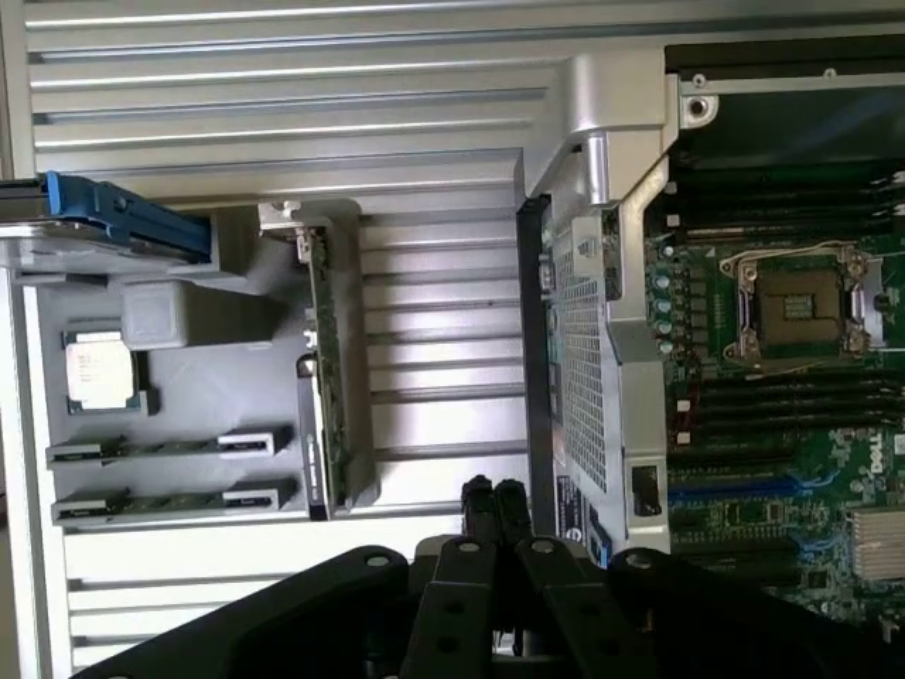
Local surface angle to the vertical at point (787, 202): 89 degrees
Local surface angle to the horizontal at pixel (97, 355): 2 degrees
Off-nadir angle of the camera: 1 degree
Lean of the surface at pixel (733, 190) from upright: 89 degrees
